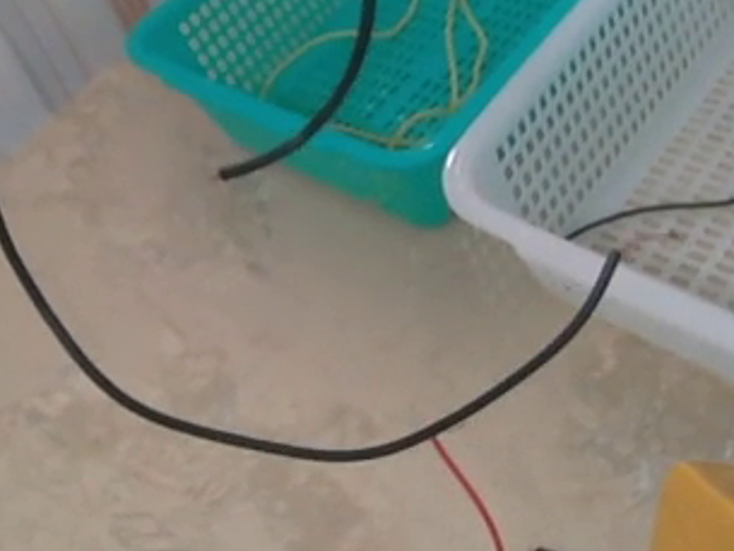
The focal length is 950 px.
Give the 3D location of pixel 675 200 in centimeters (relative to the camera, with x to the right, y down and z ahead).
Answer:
(17.7, -4.4, 56.2)

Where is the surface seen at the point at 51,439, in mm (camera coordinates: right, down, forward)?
(-189, 97, 566)

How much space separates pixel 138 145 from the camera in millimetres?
714

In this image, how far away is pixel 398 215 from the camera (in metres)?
0.592

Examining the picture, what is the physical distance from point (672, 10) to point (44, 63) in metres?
0.529

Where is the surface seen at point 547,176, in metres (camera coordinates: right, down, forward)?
(0.100, -0.056, 0.533)

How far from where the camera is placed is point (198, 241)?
63.7 cm

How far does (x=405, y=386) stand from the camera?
0.535 meters

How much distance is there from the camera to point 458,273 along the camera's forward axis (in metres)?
0.573

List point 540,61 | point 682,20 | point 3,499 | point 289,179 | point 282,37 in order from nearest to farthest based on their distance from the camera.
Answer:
point 540,61
point 3,499
point 682,20
point 289,179
point 282,37

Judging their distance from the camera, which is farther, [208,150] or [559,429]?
[208,150]

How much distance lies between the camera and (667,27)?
583mm

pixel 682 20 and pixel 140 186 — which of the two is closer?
pixel 682 20

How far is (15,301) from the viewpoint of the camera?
64.1 cm

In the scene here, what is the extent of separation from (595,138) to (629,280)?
0.531 ft

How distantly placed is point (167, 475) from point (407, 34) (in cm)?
37.1

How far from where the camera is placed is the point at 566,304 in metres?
0.545

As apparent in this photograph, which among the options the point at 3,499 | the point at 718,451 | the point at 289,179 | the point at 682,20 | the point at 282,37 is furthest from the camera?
the point at 282,37

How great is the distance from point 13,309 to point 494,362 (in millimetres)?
330

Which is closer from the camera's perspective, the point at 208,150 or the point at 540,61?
the point at 540,61

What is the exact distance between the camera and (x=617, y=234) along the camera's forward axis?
55.7cm

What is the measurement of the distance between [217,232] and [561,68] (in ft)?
0.833

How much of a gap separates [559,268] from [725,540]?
0.354m
